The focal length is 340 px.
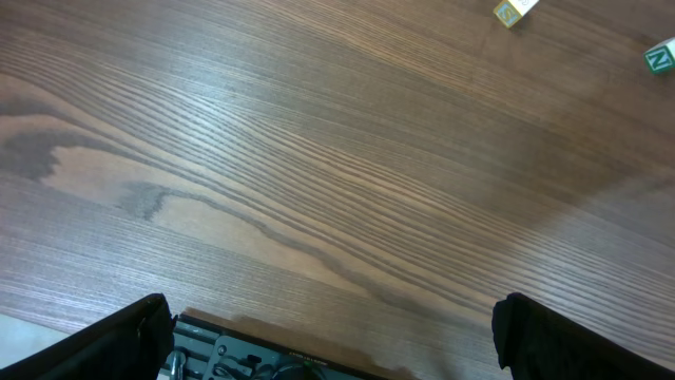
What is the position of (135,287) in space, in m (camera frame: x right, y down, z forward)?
(-0.230, 0.109, 0.384)

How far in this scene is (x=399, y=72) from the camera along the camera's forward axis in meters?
0.413

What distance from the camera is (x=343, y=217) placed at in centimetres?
40.4

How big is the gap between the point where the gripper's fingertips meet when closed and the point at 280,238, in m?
0.311

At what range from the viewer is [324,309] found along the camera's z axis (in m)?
0.400

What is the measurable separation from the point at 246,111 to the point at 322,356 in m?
0.299

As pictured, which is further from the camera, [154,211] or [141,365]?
[154,211]

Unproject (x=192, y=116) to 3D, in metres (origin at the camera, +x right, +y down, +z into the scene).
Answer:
(-0.168, -0.086, 0.392)

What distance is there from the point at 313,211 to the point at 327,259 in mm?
58

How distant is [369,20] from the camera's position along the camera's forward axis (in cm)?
41.1

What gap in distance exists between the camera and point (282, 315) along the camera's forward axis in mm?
396

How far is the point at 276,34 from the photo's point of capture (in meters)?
0.402

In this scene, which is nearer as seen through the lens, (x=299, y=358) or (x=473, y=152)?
(x=299, y=358)

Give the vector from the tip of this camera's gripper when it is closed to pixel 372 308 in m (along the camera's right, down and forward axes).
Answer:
(0.041, 0.105, 0.310)

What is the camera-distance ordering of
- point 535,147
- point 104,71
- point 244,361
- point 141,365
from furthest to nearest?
point 535,147 → point 104,71 → point 244,361 → point 141,365

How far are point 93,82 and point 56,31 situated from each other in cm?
7.0

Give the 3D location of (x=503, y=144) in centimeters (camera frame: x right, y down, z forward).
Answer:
(20.4, -5.8, 42.2)

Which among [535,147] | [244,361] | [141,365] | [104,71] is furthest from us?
[535,147]

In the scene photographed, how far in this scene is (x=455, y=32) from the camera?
0.419 m

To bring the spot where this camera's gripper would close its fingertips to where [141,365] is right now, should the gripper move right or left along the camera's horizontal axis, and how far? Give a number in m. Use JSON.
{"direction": "left", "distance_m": 0.048}

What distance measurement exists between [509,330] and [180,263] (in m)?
0.375

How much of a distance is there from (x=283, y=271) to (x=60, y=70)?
0.339 meters

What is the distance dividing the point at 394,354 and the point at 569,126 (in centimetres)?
35.7

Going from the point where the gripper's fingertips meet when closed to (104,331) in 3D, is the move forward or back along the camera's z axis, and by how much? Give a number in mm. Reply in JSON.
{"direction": "back", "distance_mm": 25}

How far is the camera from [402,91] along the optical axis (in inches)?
16.25

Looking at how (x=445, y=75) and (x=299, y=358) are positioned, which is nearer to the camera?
(x=299, y=358)

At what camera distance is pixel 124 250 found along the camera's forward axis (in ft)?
1.259
